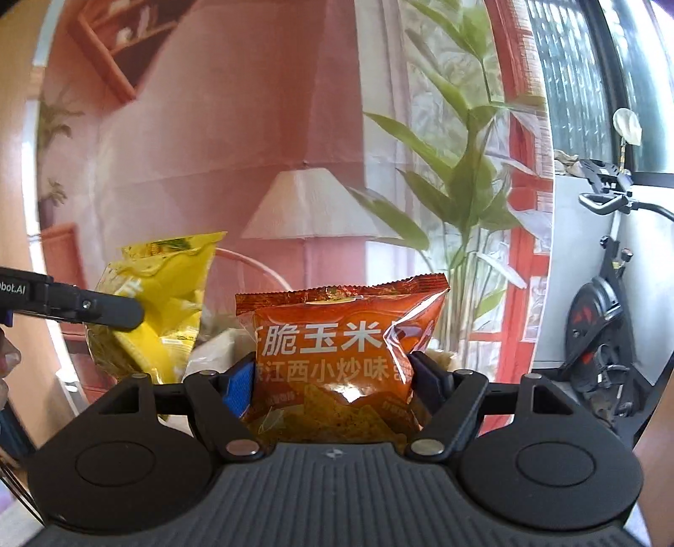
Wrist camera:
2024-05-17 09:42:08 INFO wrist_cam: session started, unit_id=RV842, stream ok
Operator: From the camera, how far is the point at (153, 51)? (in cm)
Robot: 43.7 cm
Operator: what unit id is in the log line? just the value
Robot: RV842
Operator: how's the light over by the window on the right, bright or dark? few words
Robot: bright daylight
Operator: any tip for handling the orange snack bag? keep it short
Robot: grip gently, don't crush it
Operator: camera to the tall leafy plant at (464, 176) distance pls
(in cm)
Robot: 49.2 cm
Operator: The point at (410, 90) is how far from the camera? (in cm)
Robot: 45.7 cm
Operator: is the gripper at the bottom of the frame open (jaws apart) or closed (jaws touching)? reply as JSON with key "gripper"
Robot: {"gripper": "open"}
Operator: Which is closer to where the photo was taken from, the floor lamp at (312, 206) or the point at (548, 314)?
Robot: the floor lamp at (312, 206)
